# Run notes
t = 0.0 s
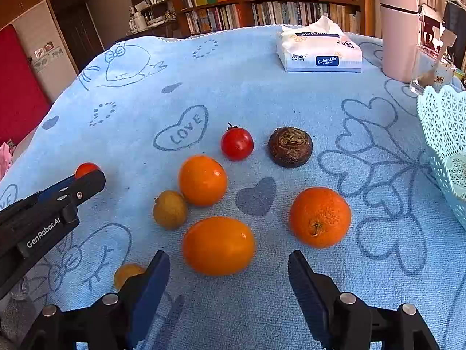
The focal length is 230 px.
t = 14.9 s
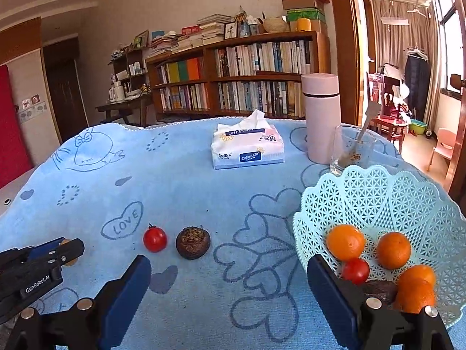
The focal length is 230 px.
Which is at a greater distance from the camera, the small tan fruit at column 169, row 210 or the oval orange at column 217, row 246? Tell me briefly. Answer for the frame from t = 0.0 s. The farther one is the small tan fruit.
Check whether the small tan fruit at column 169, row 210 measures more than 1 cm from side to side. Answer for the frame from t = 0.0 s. yes
